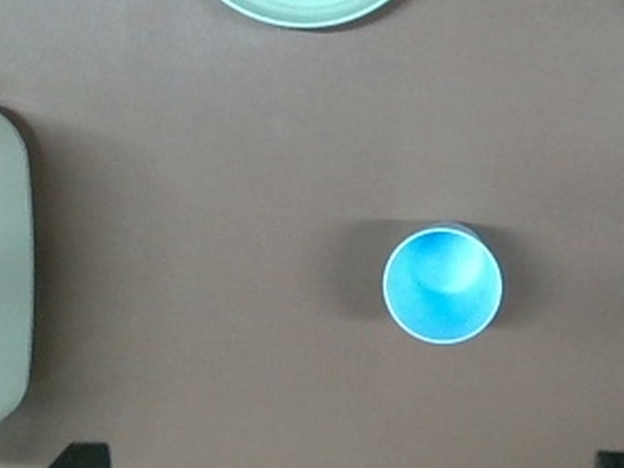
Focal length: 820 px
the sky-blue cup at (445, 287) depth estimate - 60.9 centimeters
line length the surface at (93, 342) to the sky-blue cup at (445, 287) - 28.1 centimeters
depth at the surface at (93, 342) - 67.1 centimeters
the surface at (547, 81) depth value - 57.2 centimeters
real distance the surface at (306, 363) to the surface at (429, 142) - 19.6 centimeters
